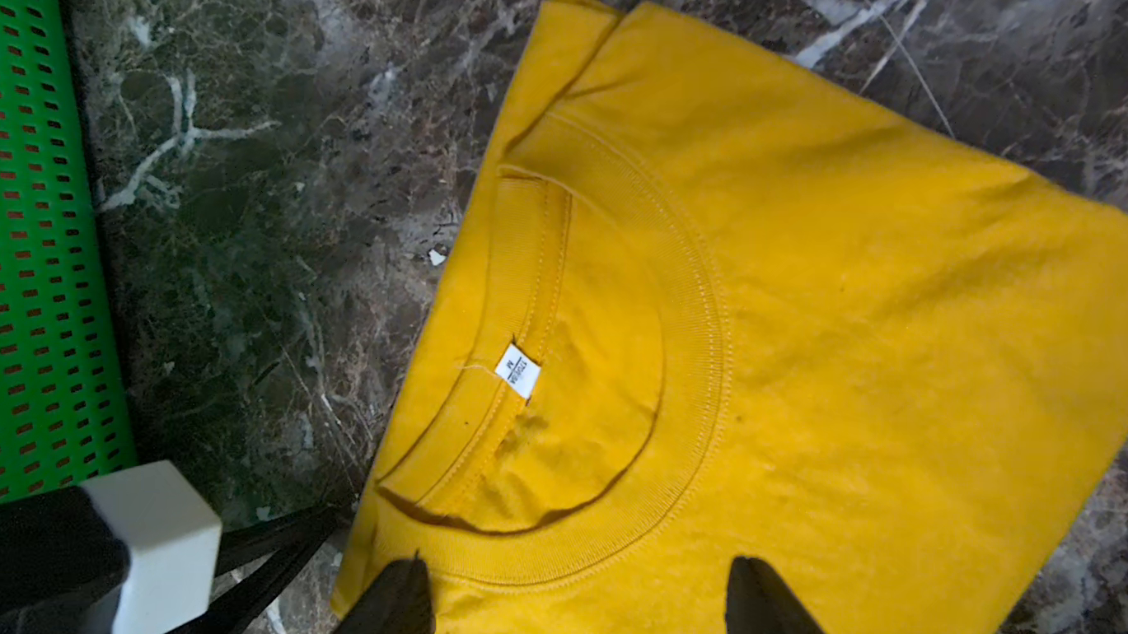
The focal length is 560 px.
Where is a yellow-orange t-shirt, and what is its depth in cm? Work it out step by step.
Position in the image: (854, 344)
Edge pixels: (437, 300), (1035, 573)
Apparent span = sqrt((1035 - 437)^2 + (573 - 300)^2) = 657 px
True span: about 22.3 cm
Distance = focal length * true span / apparent span = 560 * 22.3 / 657 = 19.0 cm
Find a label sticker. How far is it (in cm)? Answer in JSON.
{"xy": [520, 371], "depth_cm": 21.1}
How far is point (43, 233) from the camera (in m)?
0.231
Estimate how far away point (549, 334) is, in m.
0.207
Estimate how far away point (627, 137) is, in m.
0.194
